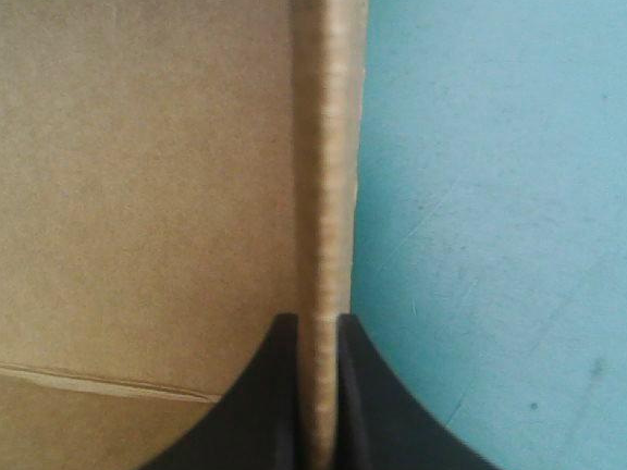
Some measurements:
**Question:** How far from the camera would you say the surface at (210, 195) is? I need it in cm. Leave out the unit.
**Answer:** 15.7

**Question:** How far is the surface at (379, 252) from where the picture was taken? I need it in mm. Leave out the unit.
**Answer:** 304

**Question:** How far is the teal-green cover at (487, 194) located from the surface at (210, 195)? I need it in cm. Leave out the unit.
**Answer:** 19.2

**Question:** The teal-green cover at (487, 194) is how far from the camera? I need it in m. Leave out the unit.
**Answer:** 0.300

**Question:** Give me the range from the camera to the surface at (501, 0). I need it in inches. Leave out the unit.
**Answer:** 12.3

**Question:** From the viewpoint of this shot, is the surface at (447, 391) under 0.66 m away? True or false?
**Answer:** true

